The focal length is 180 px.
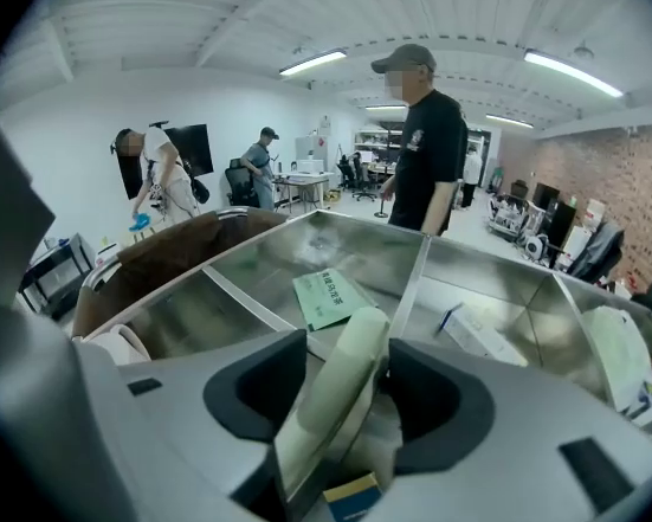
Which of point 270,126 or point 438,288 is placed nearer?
point 438,288

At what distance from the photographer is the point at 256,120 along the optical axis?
2.62 m

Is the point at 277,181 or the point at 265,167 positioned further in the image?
the point at 277,181

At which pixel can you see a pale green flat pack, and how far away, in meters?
[337,388], 0.092 meters

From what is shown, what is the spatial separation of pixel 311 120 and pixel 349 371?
4.63m

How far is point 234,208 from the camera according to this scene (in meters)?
0.46

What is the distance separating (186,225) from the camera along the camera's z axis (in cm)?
39.5

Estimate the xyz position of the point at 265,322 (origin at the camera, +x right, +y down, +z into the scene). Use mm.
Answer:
(-46, 47, 131)

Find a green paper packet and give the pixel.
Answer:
[329,296]

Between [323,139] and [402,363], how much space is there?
417.6 centimetres

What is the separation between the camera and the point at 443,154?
0.53 metres

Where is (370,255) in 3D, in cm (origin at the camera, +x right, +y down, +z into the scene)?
(7.8, -1.0, 30.2)

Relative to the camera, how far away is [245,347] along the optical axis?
0.226 feet

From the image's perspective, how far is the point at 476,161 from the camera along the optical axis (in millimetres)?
2651

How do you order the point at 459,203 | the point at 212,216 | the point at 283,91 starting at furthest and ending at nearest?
the point at 459,203 → the point at 283,91 → the point at 212,216

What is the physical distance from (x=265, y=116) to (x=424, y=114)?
3428mm

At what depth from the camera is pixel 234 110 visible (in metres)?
2.29

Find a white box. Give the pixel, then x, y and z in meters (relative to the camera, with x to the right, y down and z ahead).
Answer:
(477, 334), at (0.161, 0.084, 0.146)

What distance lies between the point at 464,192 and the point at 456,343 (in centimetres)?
462.3

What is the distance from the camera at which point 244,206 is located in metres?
0.46
